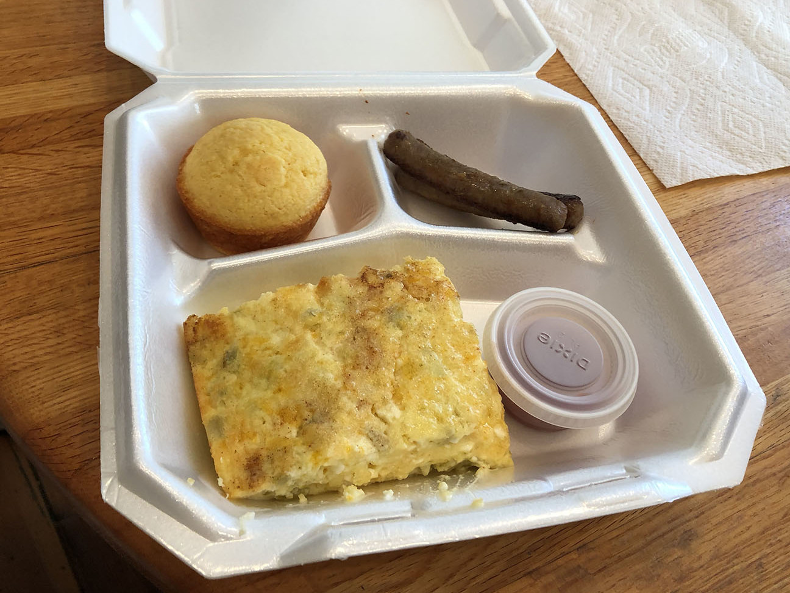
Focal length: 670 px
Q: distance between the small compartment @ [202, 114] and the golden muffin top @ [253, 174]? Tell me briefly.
The distance from the small compartment @ [202, 114] to the golden muffin top @ [253, 174] is 1.8in.

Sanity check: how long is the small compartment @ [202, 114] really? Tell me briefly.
The longest side of the small compartment @ [202, 114] is approximately 4.2in.

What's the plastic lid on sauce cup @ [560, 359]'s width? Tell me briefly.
The plastic lid on sauce cup @ [560, 359] is roughly 2.6in across.

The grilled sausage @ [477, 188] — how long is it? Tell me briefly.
Judging from the image, the grilled sausage @ [477, 188] is about 3.6in long.

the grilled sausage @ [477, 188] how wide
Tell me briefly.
Width-wise, the grilled sausage @ [477, 188] comes in at 0.7in.

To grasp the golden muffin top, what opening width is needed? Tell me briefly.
The width across the golden muffin top works out to 2.4in.

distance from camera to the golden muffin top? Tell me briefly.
Looking through the camera, the golden muffin top is about 10.7in away.

